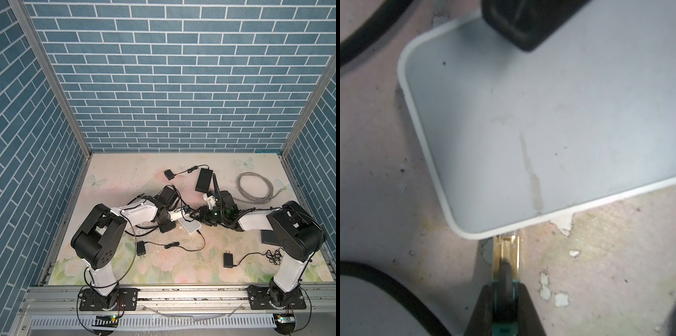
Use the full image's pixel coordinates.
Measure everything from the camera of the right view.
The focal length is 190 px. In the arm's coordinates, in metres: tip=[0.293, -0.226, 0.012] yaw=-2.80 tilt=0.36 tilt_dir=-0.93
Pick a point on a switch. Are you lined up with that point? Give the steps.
Switch: at (575, 122)
Going straight down, the gripper lands at: (501, 292)
Gap right in the image ~ 0.031 m
Gap up in the image ~ 0.075 m
Image right, in the arm's axes = (cos(yaw), sin(yaw)) = (cos(-2.80), sin(-2.80)) = (-0.942, -0.335)
Image up, in the arm's axes = (-sin(yaw), cos(yaw)) = (0.335, -0.942)
Move = gap right * image right + gap up * image up = 0.031 * (-0.942, -0.335) + 0.075 * (0.335, -0.942) = (-0.004, -0.081) m
Goal = tip + move = (0.293, -0.226) + (-0.004, -0.081) = (0.289, -0.307) m
Length of the move = sqrt((-0.004)**2 + (-0.081)**2) = 0.081 m
Lined up (within 0.02 m)? 0.081 >= 0.02, so no
